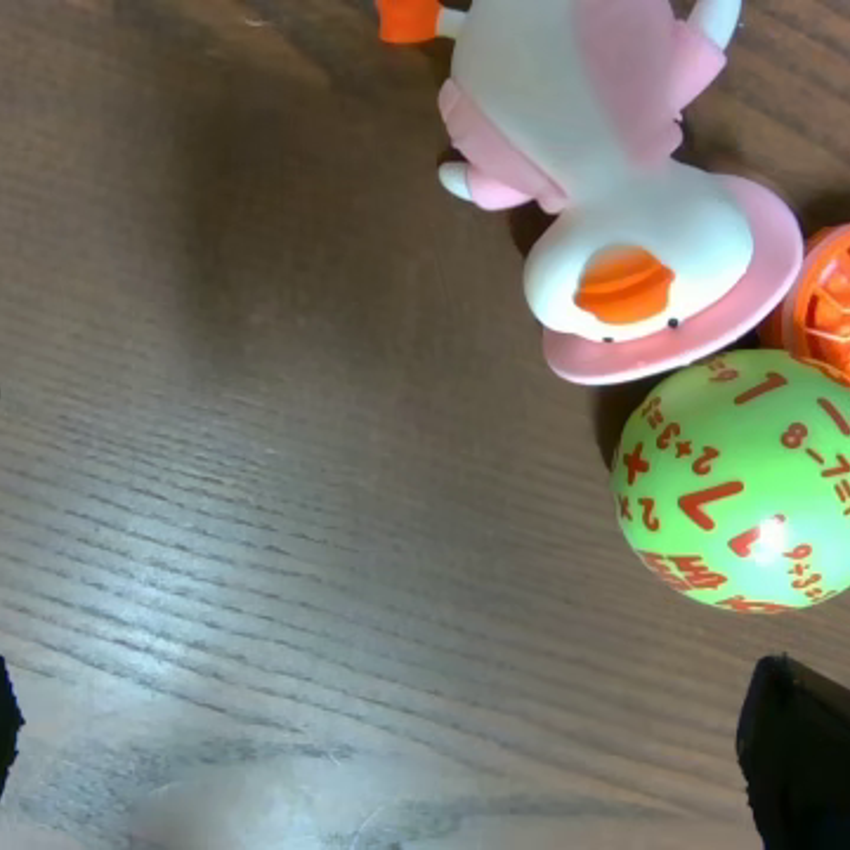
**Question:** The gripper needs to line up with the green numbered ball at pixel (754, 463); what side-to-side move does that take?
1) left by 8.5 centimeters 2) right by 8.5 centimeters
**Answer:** 2

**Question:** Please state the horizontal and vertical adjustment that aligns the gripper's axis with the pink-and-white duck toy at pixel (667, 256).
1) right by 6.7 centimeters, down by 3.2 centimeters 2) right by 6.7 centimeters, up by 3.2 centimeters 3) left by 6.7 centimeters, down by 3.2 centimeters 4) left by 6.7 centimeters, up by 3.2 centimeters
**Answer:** 2

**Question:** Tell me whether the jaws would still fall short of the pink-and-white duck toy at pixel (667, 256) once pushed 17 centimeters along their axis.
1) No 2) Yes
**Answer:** 1

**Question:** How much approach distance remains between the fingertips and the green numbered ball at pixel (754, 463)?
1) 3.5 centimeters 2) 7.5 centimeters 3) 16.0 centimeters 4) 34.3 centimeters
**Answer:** 2

